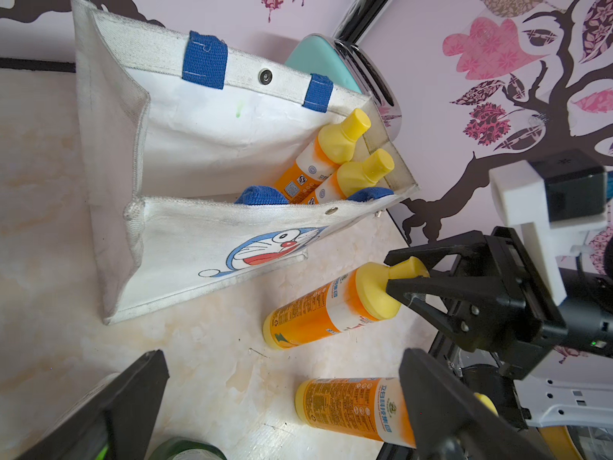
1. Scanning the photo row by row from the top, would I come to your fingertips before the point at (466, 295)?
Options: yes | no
no
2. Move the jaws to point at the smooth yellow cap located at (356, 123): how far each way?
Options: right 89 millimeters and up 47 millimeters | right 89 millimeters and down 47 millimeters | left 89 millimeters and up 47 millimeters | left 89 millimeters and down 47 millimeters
right 89 millimeters and up 47 millimeters
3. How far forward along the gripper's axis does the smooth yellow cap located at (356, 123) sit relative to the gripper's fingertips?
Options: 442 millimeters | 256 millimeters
256 millimeters
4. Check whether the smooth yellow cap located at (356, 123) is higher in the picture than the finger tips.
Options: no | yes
yes
